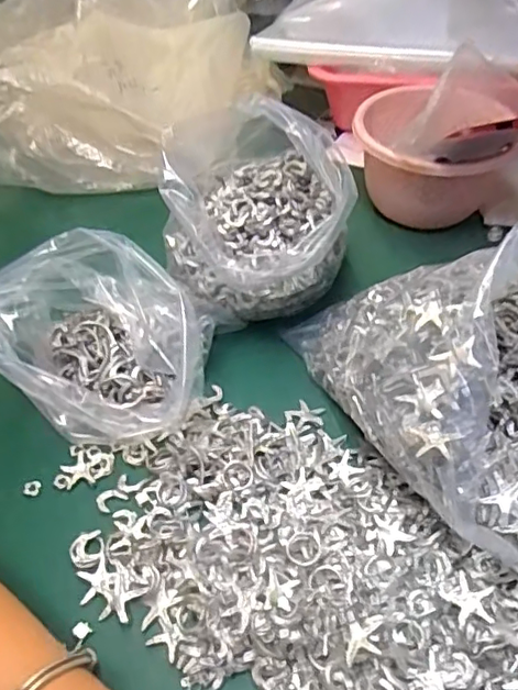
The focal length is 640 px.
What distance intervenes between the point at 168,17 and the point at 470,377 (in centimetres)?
65.8

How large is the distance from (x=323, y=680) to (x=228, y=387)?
21.7cm

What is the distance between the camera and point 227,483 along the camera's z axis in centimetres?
41.5

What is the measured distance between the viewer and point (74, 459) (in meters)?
0.431

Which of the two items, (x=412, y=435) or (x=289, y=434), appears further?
(x=289, y=434)

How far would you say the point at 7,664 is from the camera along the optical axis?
283mm

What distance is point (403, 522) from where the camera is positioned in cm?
38.6

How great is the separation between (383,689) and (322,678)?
1.31 inches

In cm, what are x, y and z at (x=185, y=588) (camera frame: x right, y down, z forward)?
(-4.3, 14.3, 36.5)

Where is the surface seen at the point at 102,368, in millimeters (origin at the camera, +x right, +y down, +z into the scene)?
(-111, 18, 451)

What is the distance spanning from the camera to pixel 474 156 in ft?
1.708

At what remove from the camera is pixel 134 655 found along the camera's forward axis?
13.72 inches

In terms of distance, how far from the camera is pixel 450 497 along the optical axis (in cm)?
35.5

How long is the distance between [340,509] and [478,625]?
0.103 m

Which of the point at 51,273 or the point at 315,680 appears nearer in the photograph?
the point at 315,680

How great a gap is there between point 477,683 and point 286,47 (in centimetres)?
58.9

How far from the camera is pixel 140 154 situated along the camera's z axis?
25.18 inches

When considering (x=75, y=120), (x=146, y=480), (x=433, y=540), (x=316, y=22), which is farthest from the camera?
(x=316, y=22)

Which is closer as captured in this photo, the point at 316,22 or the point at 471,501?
the point at 471,501

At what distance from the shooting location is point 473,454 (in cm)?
36.0

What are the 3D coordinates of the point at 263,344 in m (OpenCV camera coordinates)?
(0.004, 0.001, 0.509)

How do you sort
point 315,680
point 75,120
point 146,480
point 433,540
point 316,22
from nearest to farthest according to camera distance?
point 315,680 → point 433,540 → point 146,480 → point 75,120 → point 316,22

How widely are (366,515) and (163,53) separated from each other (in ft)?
1.954
